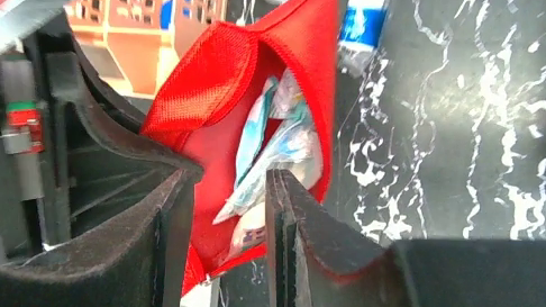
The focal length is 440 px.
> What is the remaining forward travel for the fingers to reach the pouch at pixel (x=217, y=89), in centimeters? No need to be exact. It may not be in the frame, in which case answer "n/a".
about 6 cm
